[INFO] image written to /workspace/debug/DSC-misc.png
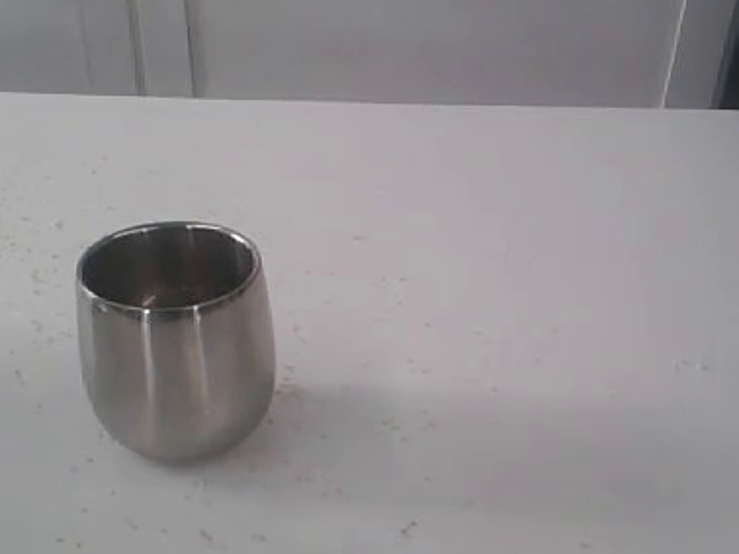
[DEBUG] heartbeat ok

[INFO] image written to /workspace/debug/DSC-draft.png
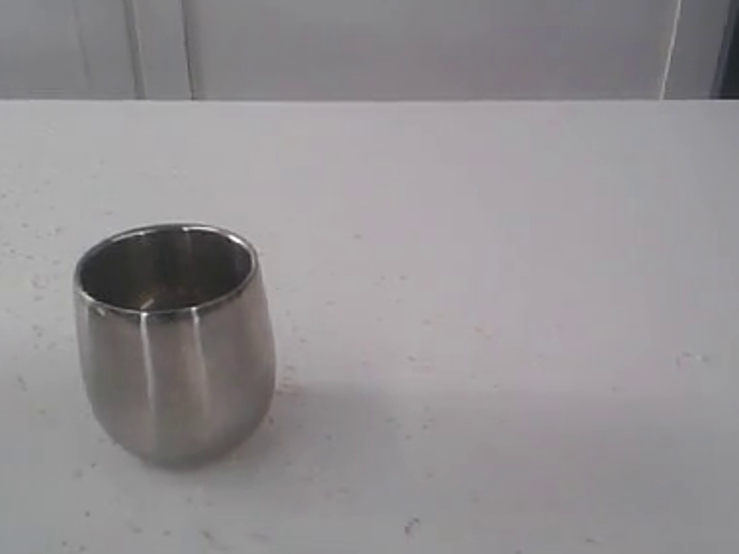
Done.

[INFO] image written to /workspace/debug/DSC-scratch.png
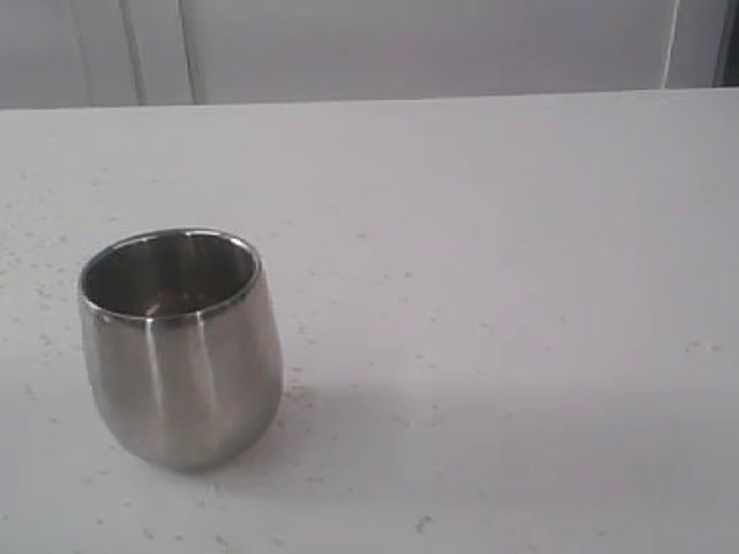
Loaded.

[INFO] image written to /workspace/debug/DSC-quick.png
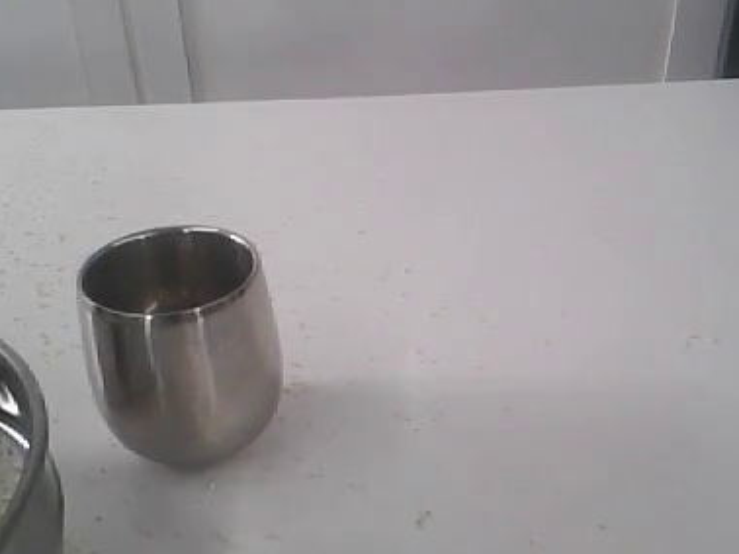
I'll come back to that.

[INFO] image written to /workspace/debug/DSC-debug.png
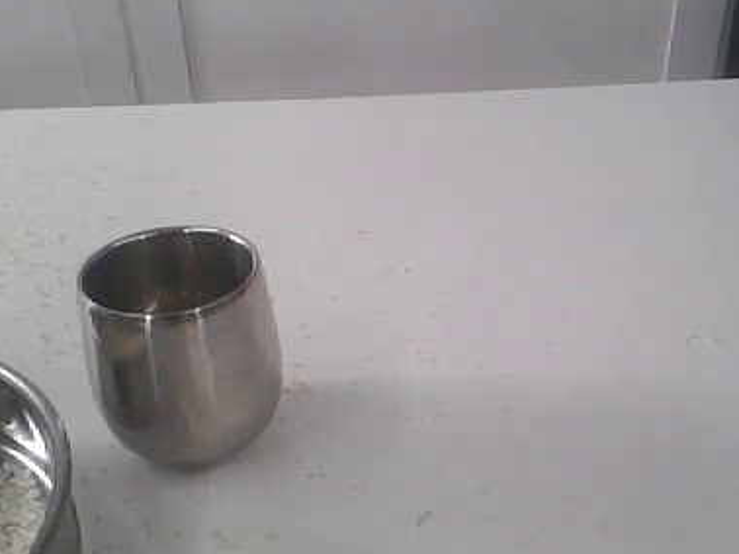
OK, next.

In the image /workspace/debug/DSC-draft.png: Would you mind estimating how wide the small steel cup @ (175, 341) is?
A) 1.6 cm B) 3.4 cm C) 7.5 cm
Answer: C
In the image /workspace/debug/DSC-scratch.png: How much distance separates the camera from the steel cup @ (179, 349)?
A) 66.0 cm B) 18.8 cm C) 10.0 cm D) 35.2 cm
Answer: D
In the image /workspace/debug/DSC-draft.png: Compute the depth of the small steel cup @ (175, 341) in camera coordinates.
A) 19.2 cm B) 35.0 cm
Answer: B
